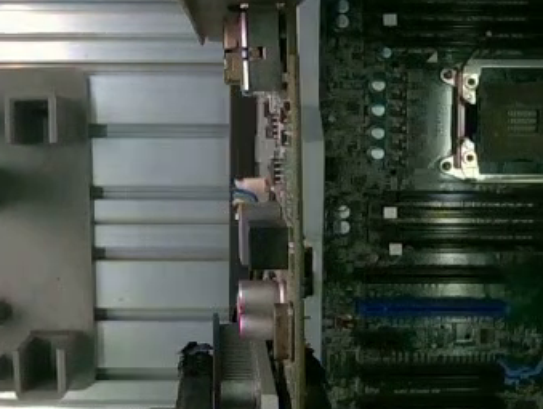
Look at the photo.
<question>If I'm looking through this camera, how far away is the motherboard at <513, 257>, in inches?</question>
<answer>roughly 16.0 inches</answer>
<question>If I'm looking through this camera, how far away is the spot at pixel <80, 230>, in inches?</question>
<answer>roughly 15.6 inches</answer>
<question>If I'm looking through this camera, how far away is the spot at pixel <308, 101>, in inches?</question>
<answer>roughly 9.9 inches</answer>
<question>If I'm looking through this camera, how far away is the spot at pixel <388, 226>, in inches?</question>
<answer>roughly 15.6 inches</answer>
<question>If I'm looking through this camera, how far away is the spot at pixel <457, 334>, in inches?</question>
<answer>roughly 16.0 inches</answer>
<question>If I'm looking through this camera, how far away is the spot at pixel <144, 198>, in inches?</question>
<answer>roughly 15.9 inches</answer>
